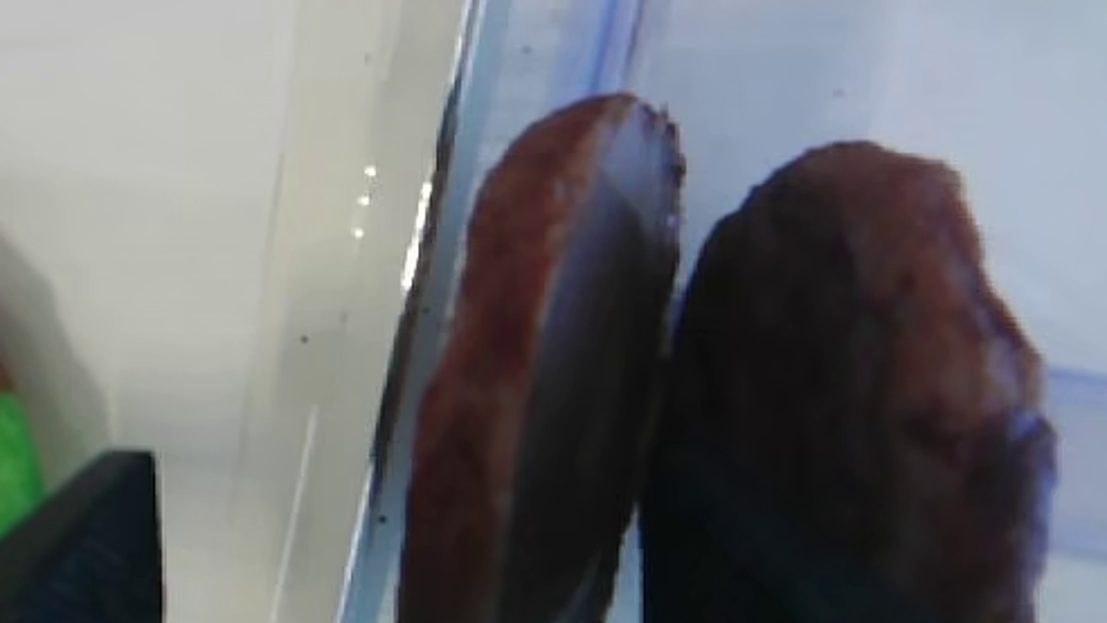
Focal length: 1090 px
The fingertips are 2.9 inches off the table.
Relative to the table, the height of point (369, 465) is 0.0 inches.
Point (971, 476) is 3.7 inches above the table.
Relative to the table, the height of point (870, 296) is 3.0 inches.
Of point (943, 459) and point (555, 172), point (555, 172) is lower.
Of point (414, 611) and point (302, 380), point (302, 380) is lower.
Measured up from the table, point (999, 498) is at 3.8 inches.
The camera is 7.5 inches above the table.
